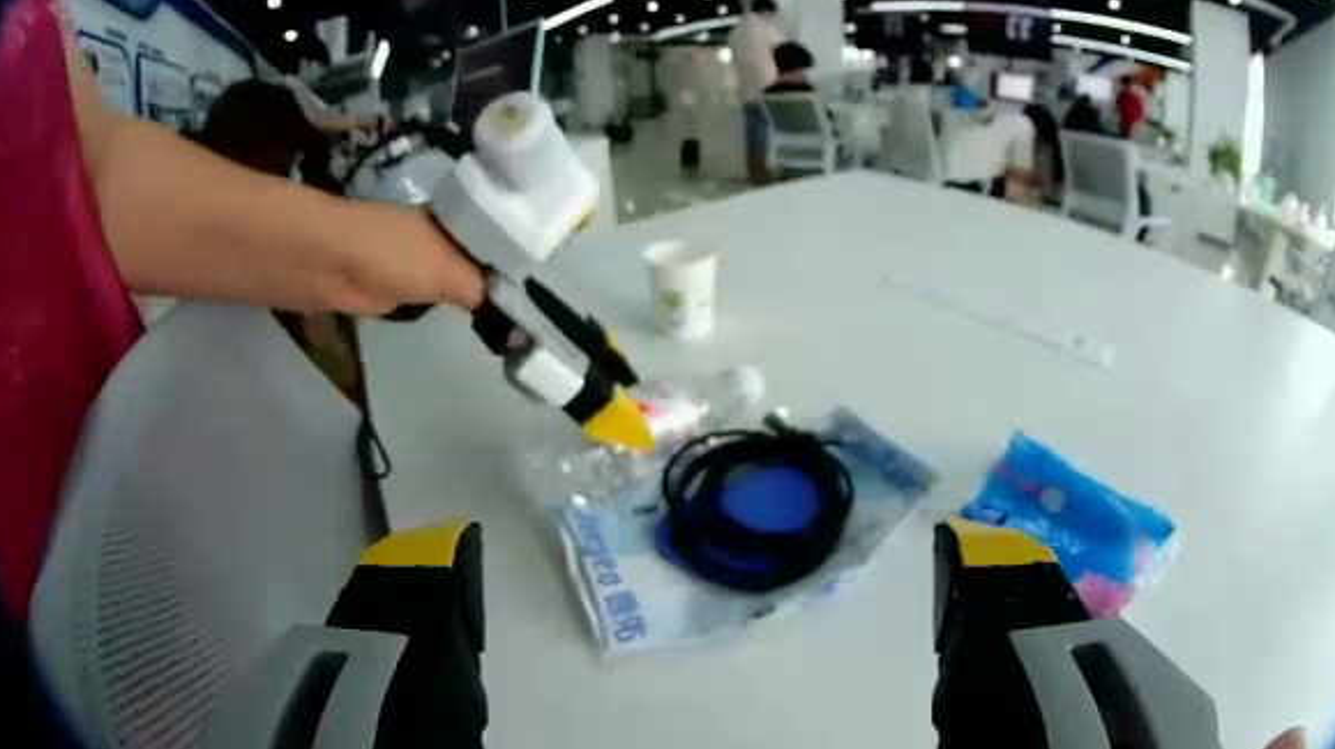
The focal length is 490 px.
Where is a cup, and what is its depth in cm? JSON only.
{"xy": [683, 266], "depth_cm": 44.5}
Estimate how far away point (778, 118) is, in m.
2.92
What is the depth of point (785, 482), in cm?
28.8
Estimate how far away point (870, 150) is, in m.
3.09
